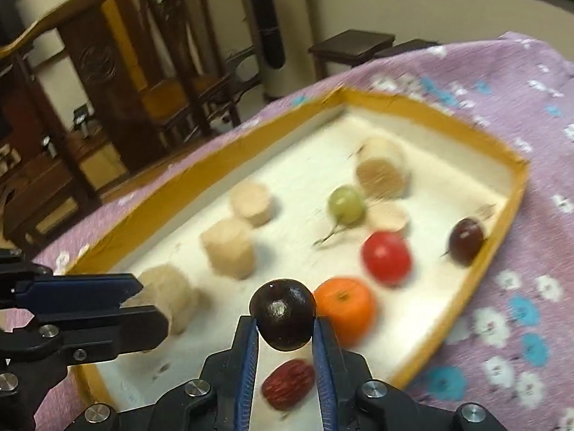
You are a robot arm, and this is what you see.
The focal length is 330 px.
Hey, how wide's the red tomato located at (385, 257)?
A) 1.3 in
B) 0.6 in
A
Between the orange tangerine located at (348, 308) and the white foam tray located at (433, 110), which is nearer the lens?
A) the white foam tray
B) the orange tangerine
B
Seen from the camera, which is farther off, the red jujube located at (287, 385) or the dark grape located at (466, 238)?
A) the dark grape
B) the red jujube
A
Who is nearer to the camera, the dark round fruit located at (284, 321) or the green grape located at (345, 205)?
A) the dark round fruit
B) the green grape
A
